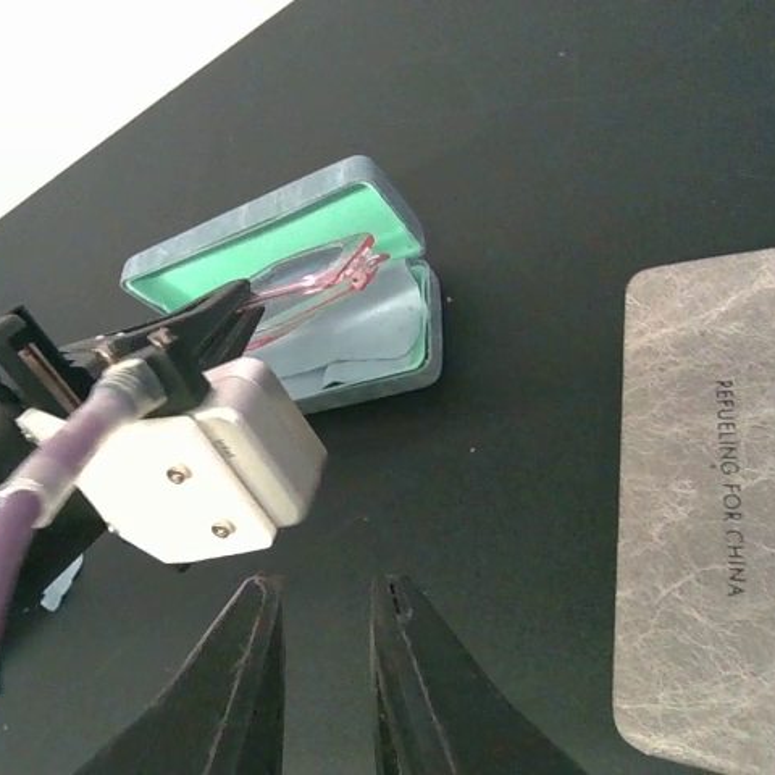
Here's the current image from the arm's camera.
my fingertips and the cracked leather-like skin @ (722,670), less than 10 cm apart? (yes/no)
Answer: No
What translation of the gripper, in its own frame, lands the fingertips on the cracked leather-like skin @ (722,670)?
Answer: 10.7 cm right, then 6.9 cm down, then 4.8 cm forward
